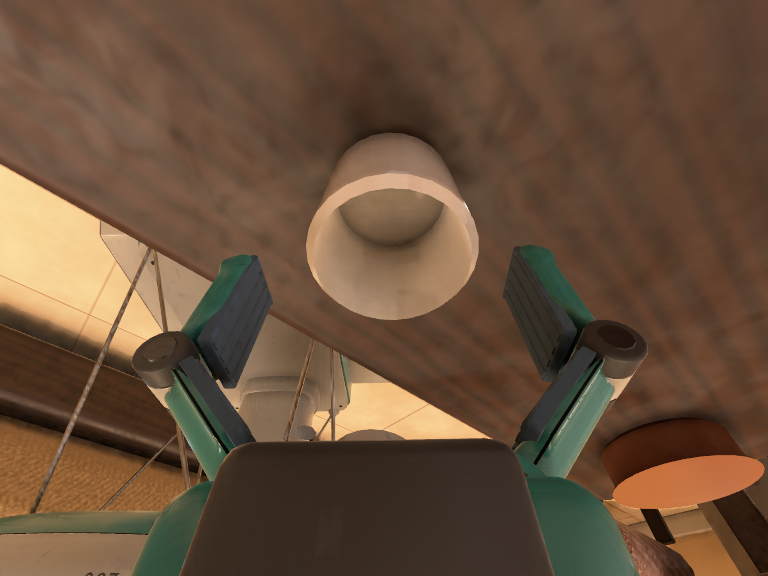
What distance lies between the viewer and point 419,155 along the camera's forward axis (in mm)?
159

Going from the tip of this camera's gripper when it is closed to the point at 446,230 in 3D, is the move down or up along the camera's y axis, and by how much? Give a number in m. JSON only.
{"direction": "up", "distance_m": 0.028}

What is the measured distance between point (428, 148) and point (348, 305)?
9.3 cm

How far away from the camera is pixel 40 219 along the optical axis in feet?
2.474

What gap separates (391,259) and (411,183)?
0.285ft

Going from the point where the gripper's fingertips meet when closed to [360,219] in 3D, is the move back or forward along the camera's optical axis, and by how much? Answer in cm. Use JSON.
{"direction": "forward", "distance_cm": 7.9}

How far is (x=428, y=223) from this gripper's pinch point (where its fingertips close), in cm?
9.2

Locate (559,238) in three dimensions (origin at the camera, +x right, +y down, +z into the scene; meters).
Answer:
(0.117, -0.033, 0.227)

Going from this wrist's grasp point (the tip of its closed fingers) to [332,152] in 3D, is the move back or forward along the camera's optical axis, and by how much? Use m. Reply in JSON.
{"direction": "forward", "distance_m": 0.055}

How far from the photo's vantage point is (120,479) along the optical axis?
2.881 ft

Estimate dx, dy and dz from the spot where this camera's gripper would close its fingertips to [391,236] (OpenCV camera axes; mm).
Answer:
(4, -28, 86)

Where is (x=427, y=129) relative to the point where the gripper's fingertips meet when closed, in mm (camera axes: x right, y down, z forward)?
(23, -81, 48)

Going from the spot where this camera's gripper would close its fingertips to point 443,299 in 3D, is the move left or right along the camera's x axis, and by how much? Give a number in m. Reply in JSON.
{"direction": "right", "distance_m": 0.030}

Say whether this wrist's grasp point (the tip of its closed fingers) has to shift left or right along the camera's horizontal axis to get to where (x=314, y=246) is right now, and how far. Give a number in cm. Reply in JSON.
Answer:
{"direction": "left", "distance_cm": 3.2}

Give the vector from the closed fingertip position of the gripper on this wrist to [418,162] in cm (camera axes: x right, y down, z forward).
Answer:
(1.5, -5.0, 1.3)

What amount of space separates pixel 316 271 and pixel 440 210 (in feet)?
0.308

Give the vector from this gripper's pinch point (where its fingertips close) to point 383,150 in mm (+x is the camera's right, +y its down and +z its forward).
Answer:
(-1, -59, 23)

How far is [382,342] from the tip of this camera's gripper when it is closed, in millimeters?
165

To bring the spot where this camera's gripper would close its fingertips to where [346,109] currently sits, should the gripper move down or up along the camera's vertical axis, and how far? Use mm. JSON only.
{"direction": "up", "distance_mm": 88}

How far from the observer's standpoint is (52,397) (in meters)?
0.863
